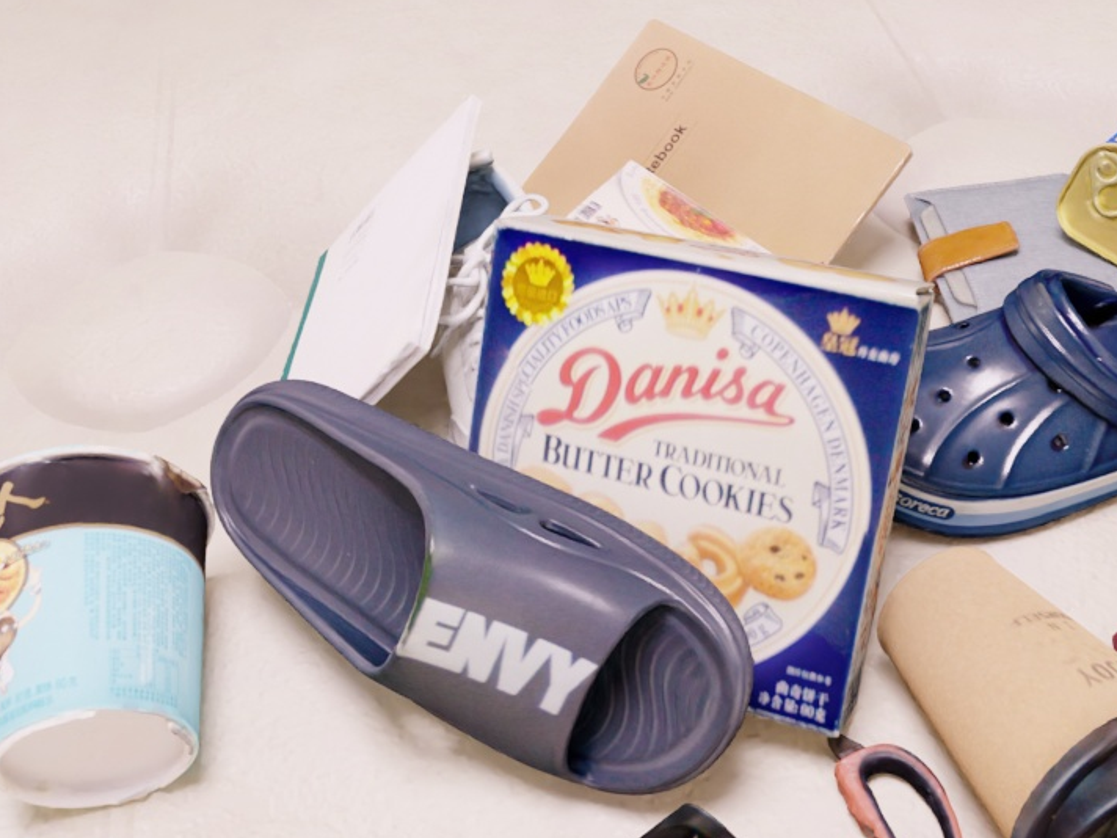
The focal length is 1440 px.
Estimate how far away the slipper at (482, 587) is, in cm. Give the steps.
Edges: (211, 453), (743, 721)
Real span across the line of sight: about 23.7 cm
Span in the image = sqrt((743 - 211)^2 + (721 - 453)^2) = 596 px
Depth = focal length * real span / span in the image = 1440 * 23.7 / 596 = 57.3 cm
